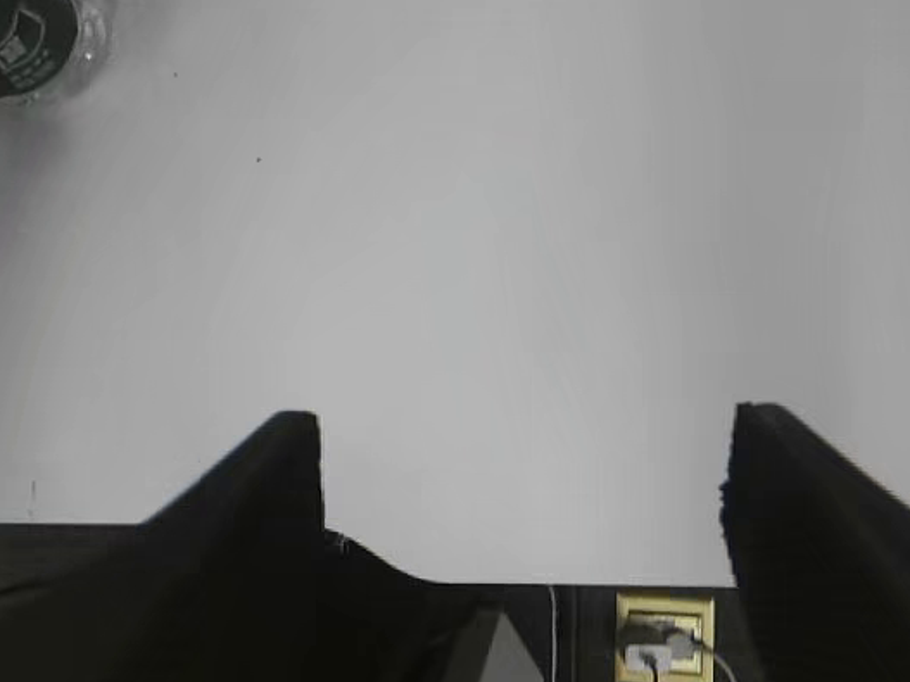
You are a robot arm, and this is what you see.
Which direction, left or right, aligns the end effector with the bottle seen at (42, 35)? Reply in plain English.
=> From what I can see, left.
wrist cam: the bottle seen at (42, 35) above or below the jaws' center line, how far
Reply in plain English.
=> Shift 2.7 cm up to line up.
What's the approach-axis offset to the bottle seen at (42, 35) from the fingertips? Reply in plain English.
=> That'd be 24.8 cm.
